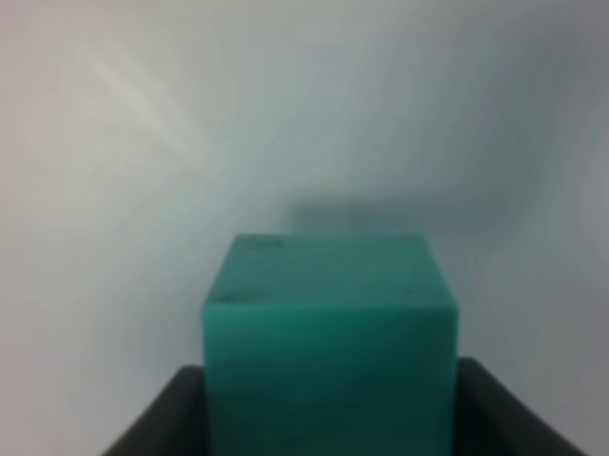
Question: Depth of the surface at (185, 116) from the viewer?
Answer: 6.6 in

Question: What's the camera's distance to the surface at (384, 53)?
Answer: 6.6 in

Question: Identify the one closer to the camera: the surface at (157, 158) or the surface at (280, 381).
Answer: the surface at (280, 381)

